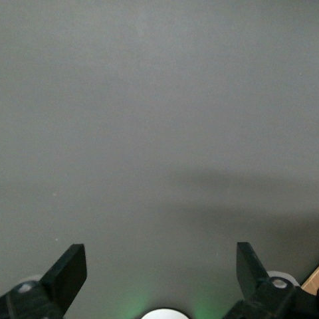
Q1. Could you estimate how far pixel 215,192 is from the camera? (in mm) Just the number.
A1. 545

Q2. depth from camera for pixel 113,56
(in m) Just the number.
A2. 0.503

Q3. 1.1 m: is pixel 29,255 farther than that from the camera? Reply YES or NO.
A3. NO

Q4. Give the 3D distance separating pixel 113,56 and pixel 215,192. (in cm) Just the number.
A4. 34.2

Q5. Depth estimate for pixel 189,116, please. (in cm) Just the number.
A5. 51.3

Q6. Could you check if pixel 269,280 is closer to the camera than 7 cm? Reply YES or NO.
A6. NO

